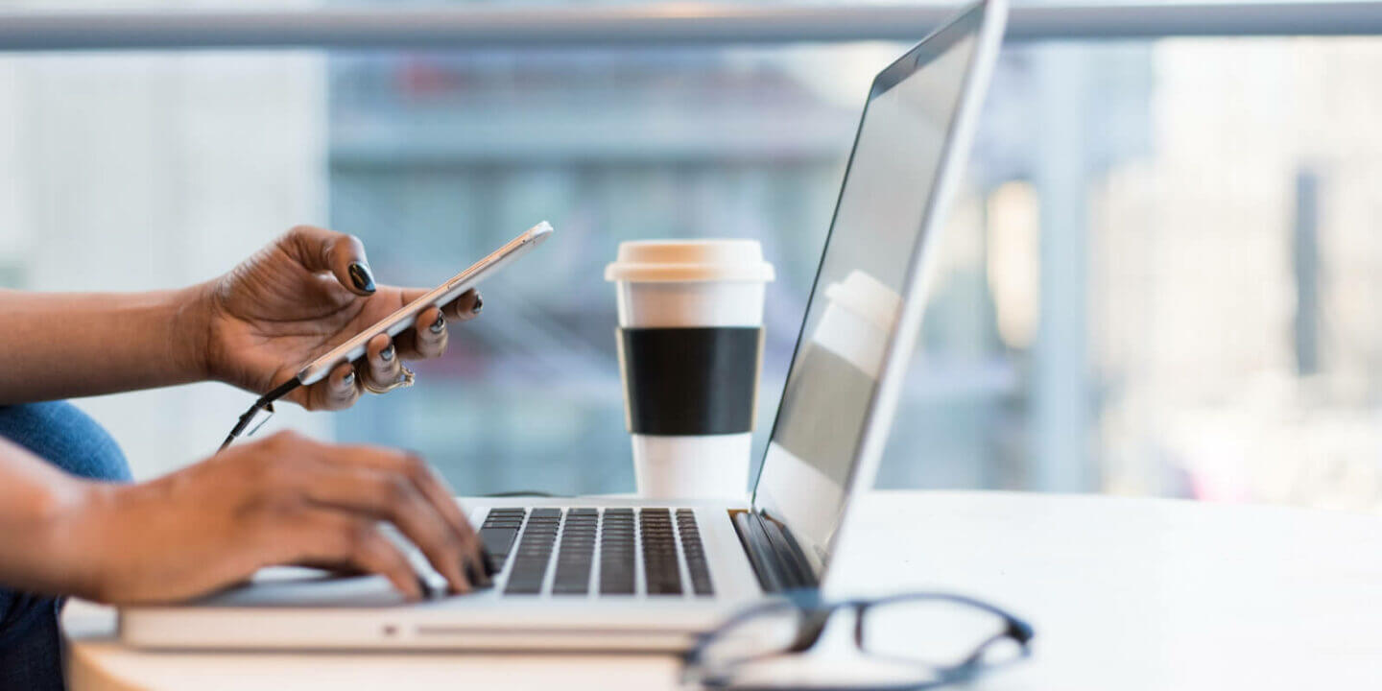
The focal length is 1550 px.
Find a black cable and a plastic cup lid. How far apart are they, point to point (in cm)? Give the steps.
Black cable: at (260, 407), depth ≈ 81.8 cm
Plastic cup lid: at (690, 261), depth ≈ 86.7 cm
Difference across the image ≈ 24.0 cm
Depth difference = 86.7 - 81.8 = 4.9 cm
Total distance = √(difference across the image² + depth difference²) = √(24.0² + 4.9²) = 24.5 cm
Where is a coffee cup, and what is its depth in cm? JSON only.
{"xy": [691, 361], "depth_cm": 87.8}
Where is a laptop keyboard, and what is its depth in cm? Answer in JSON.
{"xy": [596, 550], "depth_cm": 64.5}
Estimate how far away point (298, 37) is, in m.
0.998
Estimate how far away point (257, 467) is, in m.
0.569
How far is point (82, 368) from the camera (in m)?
0.876
